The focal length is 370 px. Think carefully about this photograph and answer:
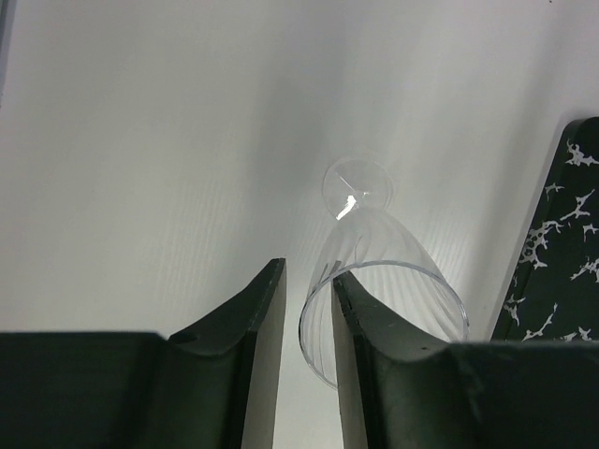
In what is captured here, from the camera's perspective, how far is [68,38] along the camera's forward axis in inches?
11.70

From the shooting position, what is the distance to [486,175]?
315 millimetres

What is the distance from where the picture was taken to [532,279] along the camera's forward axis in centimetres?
31.2

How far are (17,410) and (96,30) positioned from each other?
0.350 metres

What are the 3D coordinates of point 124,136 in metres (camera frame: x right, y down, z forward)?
(-0.154, -0.076, 0.309)

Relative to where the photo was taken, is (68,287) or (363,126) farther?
(68,287)

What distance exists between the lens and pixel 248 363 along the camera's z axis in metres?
0.063

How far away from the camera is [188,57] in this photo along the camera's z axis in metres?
0.299

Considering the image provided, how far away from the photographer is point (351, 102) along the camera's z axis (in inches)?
12.02

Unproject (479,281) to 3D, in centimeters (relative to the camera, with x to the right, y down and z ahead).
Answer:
(15.9, 5.1, 33.0)

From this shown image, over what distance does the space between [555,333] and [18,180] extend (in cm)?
49.0

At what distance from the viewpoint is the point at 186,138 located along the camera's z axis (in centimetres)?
31.0

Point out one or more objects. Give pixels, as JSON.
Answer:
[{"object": "wine glass", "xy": [388, 251]}]

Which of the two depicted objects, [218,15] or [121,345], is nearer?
[121,345]

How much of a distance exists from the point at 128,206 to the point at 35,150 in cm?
9.2

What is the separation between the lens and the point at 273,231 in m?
0.322

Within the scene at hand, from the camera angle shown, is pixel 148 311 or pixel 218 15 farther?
pixel 148 311

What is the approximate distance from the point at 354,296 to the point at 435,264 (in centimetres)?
24.4
